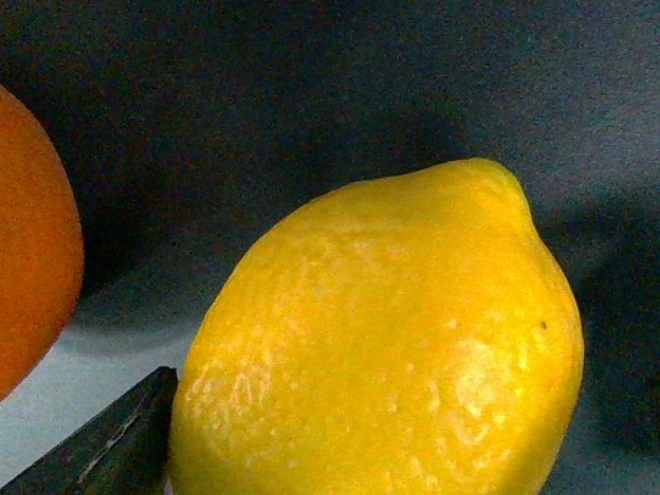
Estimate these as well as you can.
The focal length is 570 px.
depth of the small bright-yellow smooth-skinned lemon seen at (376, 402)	73 millimeters
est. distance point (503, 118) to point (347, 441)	81 millimeters
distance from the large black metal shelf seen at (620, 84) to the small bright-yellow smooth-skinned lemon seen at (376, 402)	87 millimeters
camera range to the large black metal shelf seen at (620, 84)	115 millimeters
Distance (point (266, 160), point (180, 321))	52 millimeters
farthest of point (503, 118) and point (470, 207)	point (503, 118)
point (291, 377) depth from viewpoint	77 millimeters
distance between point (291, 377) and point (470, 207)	35 millimeters
